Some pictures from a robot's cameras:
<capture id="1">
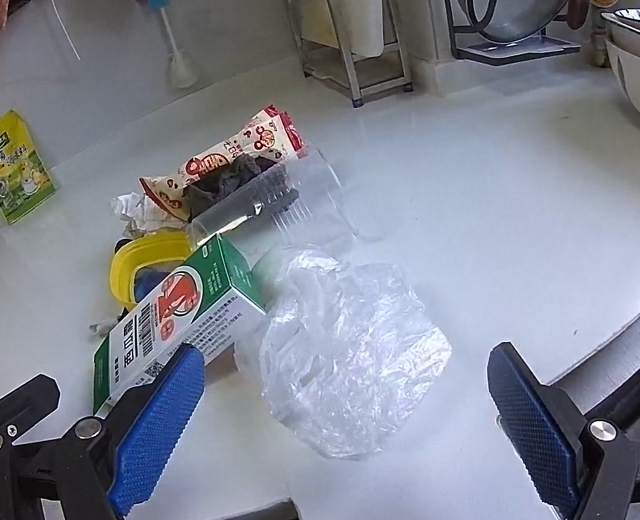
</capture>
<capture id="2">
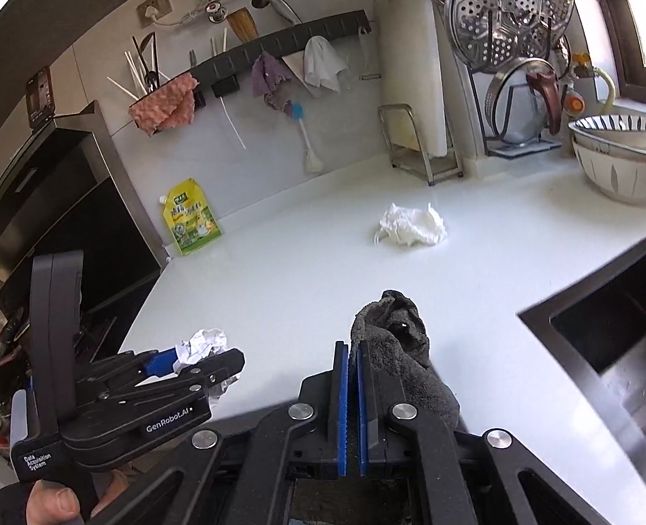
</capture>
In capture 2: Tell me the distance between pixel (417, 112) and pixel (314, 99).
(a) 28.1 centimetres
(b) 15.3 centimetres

a

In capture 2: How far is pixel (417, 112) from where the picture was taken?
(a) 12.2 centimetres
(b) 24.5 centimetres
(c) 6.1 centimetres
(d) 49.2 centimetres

d

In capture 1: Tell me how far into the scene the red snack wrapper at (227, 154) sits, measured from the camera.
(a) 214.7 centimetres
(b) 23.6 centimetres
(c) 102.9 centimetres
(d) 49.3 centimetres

b

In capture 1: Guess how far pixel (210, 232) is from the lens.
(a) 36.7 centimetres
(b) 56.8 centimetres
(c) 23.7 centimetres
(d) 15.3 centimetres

c

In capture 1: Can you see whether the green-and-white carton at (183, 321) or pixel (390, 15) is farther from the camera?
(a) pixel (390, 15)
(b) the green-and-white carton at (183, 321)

a

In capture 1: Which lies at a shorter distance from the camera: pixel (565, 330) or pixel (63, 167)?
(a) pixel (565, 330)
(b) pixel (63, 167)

a

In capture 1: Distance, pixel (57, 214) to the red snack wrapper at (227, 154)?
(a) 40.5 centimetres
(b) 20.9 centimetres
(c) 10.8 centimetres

a

